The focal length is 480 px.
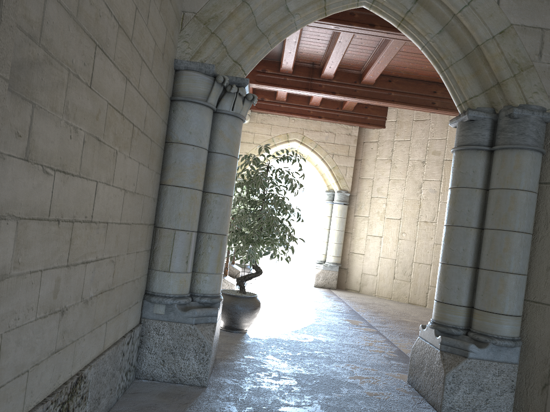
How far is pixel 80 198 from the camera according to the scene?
1484 mm

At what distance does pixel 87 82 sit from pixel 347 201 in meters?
7.29

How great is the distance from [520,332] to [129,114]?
2.42 meters

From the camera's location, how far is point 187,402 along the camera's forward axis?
2.32 metres

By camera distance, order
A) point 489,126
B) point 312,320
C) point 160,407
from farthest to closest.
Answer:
point 312,320 → point 489,126 → point 160,407

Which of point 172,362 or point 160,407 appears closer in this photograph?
point 160,407

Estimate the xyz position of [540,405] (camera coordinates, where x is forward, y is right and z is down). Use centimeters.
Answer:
(261, 146, 97)

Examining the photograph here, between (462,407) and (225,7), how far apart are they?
8.37 feet

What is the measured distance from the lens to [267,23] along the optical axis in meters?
2.77

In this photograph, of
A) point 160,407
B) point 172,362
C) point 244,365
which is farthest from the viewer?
point 244,365

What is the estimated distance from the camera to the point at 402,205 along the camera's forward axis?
8008 mm

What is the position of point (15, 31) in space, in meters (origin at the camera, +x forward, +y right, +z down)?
(1.00, -0.55, -0.42)

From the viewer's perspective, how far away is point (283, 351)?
3.56m

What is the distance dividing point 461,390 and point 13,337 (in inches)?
90.3

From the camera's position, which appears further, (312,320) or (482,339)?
(312,320)

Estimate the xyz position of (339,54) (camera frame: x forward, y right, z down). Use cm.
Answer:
(586, 80, -214)

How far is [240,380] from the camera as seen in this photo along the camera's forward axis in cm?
277

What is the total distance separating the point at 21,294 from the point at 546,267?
262cm

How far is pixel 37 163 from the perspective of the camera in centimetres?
117

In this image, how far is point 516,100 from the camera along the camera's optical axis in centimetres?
266

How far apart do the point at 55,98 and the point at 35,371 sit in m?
0.75

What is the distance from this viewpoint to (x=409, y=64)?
634cm

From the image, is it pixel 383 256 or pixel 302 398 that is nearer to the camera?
pixel 302 398
